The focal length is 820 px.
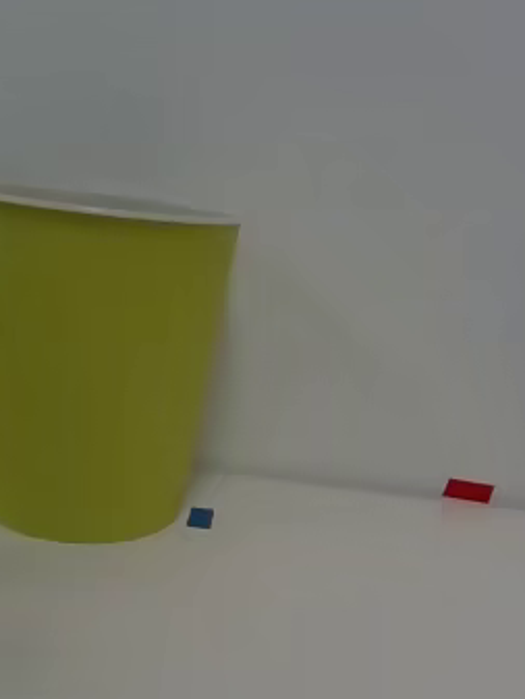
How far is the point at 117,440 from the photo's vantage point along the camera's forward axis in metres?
0.548

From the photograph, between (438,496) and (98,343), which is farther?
(438,496)

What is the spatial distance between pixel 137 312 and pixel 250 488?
0.246 m

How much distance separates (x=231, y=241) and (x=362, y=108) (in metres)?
0.167

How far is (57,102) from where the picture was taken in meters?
0.652

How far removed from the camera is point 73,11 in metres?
0.635

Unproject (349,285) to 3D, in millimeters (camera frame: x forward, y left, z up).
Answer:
(693, -72, 51)

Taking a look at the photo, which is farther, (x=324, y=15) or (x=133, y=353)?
(x=324, y=15)

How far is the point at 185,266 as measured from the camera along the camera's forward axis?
1.745ft

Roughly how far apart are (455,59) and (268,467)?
36.3 cm

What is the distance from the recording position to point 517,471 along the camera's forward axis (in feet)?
2.426

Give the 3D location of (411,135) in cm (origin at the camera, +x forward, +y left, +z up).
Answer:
(66.1, -11.5, 16.2)

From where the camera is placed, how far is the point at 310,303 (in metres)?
0.697

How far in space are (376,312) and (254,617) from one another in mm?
301

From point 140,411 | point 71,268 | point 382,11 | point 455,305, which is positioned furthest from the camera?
point 455,305

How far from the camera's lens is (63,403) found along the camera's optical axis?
0.533 meters

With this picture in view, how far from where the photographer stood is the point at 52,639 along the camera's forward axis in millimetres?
444

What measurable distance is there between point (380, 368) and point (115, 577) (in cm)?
30.6

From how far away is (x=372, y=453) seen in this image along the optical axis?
0.736 metres

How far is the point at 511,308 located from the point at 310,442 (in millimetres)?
207

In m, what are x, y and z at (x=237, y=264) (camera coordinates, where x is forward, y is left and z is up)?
(0.689, 0.021, 0.068)

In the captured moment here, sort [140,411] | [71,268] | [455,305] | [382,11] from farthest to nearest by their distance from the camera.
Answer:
1. [455,305]
2. [382,11]
3. [140,411]
4. [71,268]

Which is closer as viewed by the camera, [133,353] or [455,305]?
[133,353]
